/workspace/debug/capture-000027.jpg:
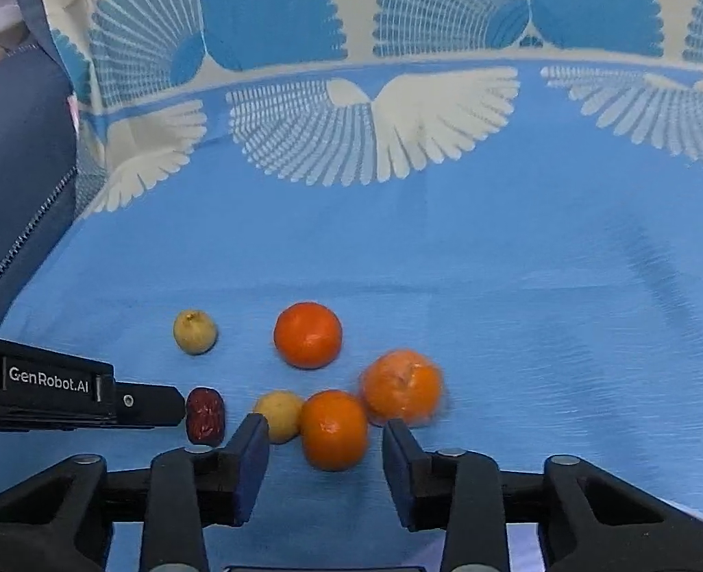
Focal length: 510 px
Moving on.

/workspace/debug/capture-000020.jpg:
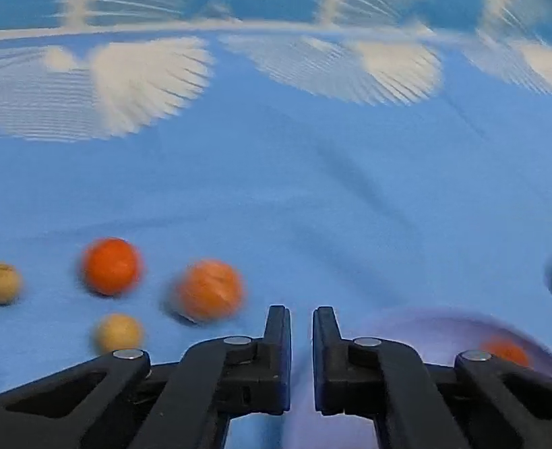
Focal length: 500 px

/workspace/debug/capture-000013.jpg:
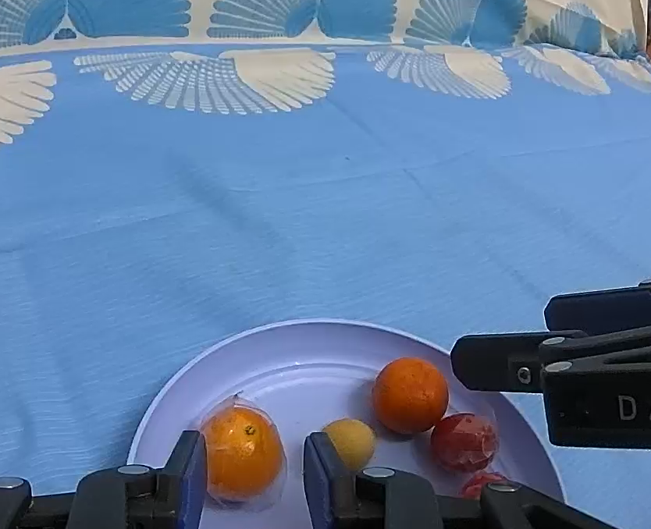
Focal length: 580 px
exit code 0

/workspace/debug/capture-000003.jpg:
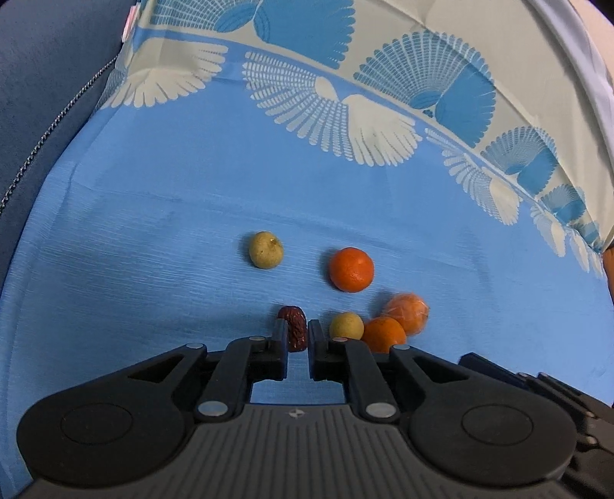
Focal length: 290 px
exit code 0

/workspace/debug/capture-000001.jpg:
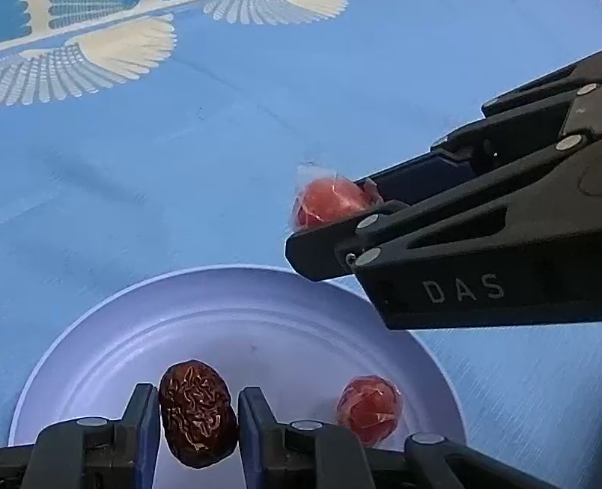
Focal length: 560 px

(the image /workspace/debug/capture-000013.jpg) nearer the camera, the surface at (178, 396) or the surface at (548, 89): the surface at (178, 396)
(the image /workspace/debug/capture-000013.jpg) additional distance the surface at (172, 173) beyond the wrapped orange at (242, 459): 192mm
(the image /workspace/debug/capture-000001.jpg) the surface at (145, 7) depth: 641mm
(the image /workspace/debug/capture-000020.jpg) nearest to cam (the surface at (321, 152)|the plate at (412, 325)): the plate at (412, 325)
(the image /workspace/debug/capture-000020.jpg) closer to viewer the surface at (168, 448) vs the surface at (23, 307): the surface at (168, 448)
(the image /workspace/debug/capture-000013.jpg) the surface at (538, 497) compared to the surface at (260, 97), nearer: the surface at (538, 497)
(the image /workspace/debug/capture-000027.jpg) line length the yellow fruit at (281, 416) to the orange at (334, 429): 33mm
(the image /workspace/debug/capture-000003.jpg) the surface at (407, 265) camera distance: 274mm
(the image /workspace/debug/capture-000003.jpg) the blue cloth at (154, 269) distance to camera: 185mm
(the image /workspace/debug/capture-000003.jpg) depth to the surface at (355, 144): 328mm
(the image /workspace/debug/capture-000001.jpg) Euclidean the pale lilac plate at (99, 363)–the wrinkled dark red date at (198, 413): 129mm
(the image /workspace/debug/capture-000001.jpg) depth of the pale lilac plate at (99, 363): 253mm
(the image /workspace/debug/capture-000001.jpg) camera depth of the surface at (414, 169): 199mm
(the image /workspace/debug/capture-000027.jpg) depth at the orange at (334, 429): 225mm
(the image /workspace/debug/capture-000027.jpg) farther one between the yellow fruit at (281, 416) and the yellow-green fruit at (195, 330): the yellow-green fruit
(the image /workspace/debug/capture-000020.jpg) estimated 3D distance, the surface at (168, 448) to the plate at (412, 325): 249mm
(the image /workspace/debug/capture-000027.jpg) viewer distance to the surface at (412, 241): 327mm
